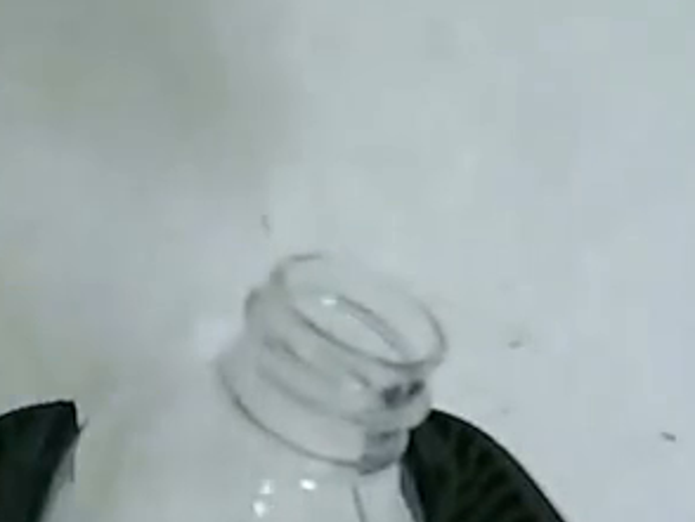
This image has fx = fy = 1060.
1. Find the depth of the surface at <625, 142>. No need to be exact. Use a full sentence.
The distance from the camera to the surface at <625, 142> is 18 cm.
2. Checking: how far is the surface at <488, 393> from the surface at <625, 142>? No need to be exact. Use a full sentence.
The straight-line distance between the surface at <488, 393> and the surface at <625, 142> is 5 cm.
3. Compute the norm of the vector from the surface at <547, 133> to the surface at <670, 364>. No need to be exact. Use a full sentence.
From the surface at <547, 133> to the surface at <670, 364> it is 5 cm.
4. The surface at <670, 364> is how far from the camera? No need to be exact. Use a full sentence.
The range from the camera to the surface at <670, 364> is 19 cm.
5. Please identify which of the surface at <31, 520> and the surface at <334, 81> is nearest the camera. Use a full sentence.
The surface at <31, 520> and the surface at <334, 81> differ in depth, and the closer of them is the surface at <31, 520>.
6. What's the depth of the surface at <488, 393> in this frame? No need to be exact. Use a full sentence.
Looking through the camera, the surface at <488, 393> is about 18 cm away.
